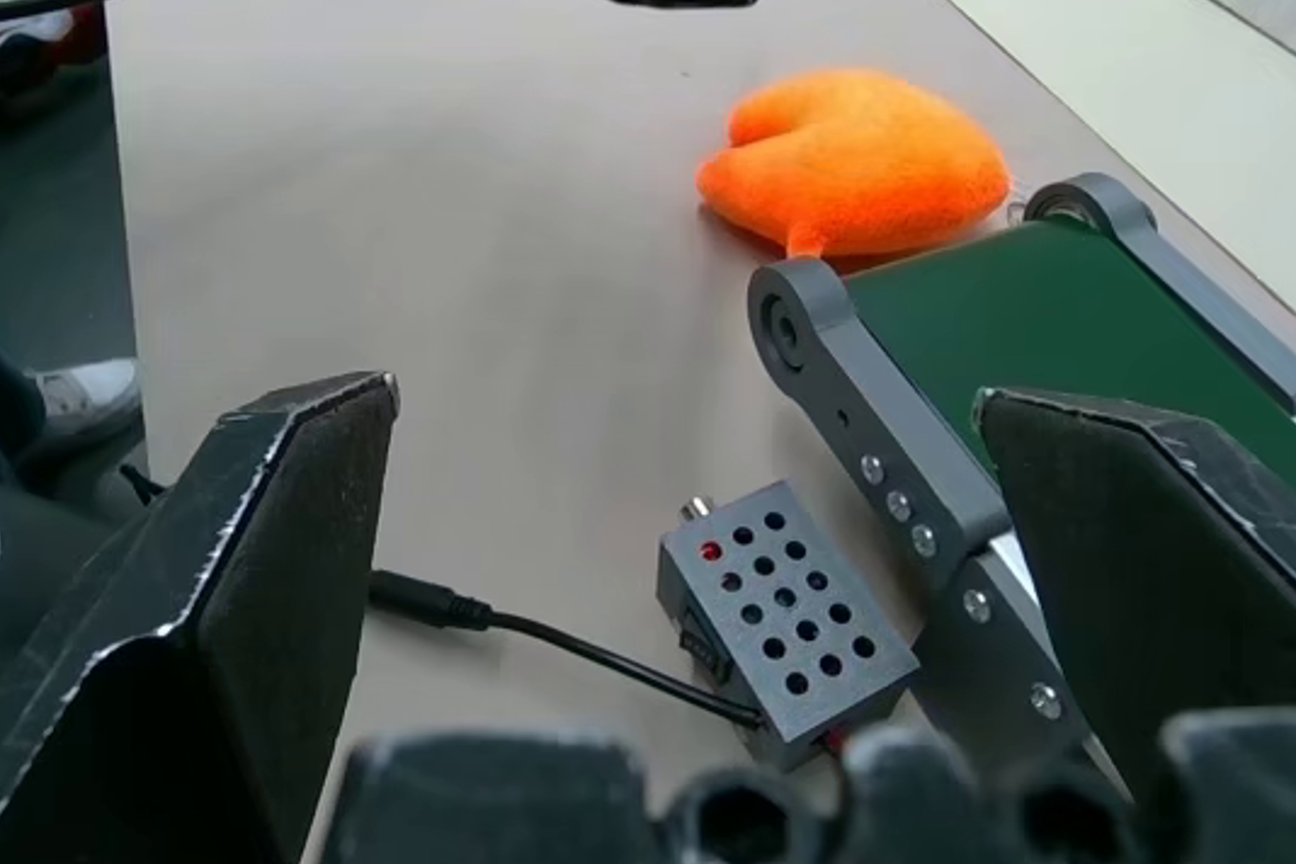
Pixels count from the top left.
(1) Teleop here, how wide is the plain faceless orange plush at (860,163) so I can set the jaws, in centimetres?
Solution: 10.3 cm
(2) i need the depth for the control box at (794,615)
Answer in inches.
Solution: 8.9 in
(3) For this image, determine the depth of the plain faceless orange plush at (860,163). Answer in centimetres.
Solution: 32.0 cm
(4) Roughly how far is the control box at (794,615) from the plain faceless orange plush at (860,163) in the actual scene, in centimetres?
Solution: 16.2 cm
